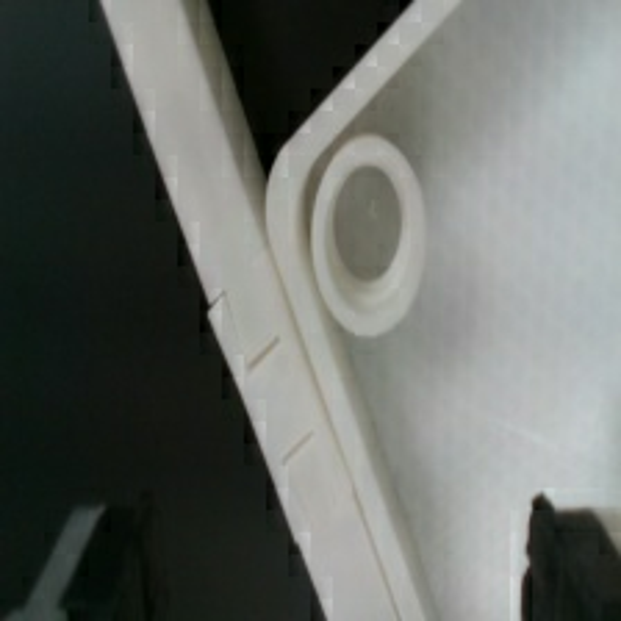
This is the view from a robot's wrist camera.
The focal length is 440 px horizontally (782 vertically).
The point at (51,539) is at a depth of 18.4 centimetres.
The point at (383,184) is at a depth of 14.9 centimetres.
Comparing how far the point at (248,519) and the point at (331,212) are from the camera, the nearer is the point at (331,212).
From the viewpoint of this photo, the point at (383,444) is 16.3 centimetres away.
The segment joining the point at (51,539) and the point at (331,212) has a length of 14.5 centimetres.
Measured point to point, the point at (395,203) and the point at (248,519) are 9.0 centimetres apart.
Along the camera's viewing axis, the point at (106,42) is 15.5 centimetres out.
